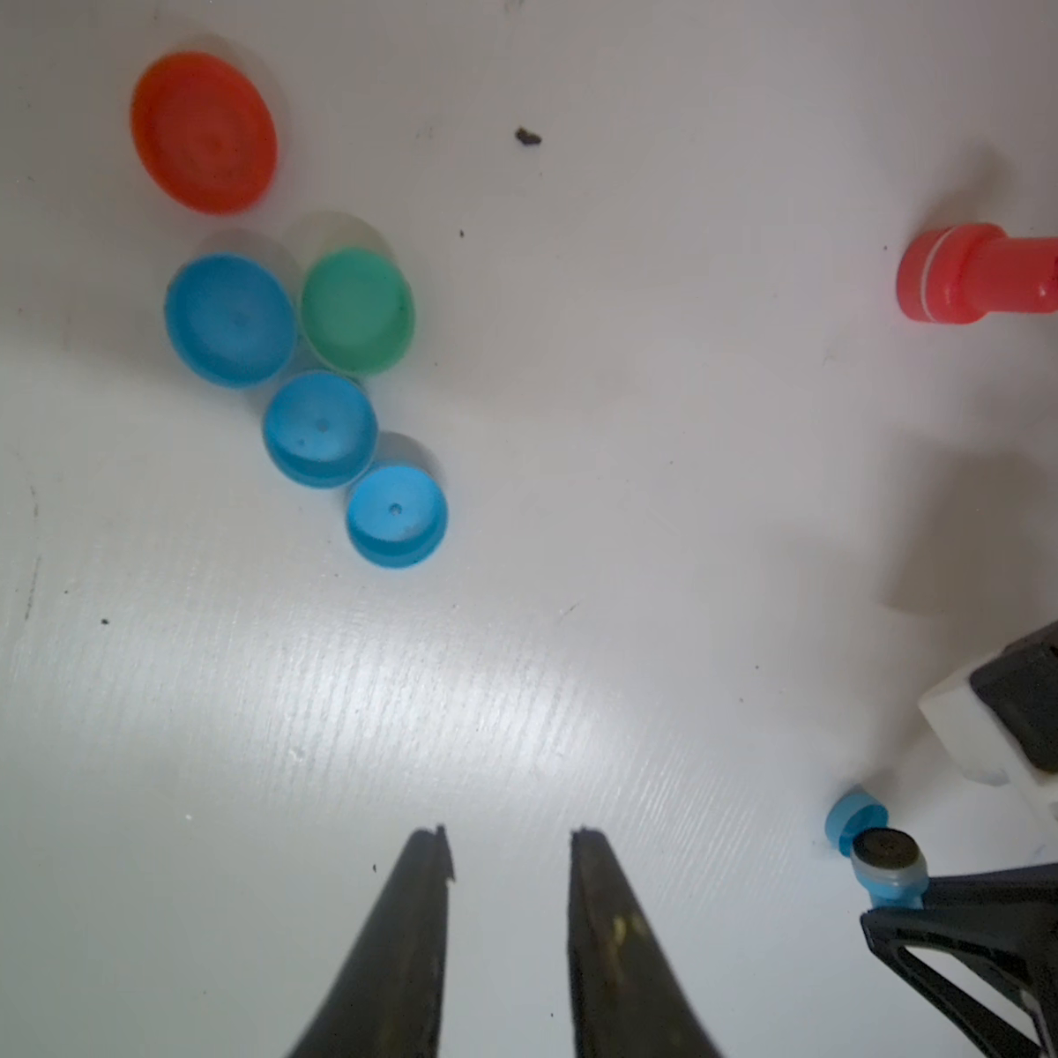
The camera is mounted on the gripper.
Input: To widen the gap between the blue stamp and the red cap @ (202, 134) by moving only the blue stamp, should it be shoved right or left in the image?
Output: right
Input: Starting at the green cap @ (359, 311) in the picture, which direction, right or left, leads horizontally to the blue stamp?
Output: right
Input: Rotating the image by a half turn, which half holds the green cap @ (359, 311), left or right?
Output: right
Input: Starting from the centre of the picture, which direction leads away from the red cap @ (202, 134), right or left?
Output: right
